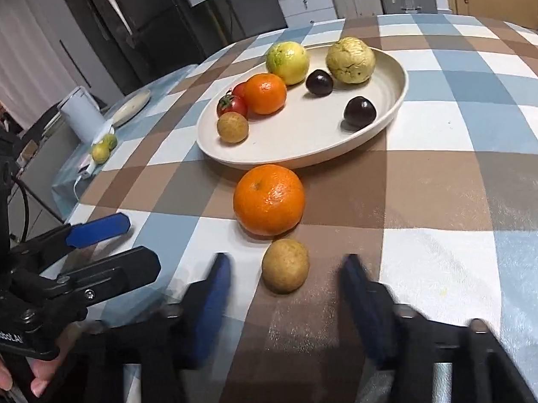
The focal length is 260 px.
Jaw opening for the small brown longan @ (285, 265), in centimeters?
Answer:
2.4 centimeters
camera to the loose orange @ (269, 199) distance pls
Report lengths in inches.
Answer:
5.4 inches
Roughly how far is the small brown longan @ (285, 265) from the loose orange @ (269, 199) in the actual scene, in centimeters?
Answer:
3.6 centimeters
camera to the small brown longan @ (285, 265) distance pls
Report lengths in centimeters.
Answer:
12.0 centimeters
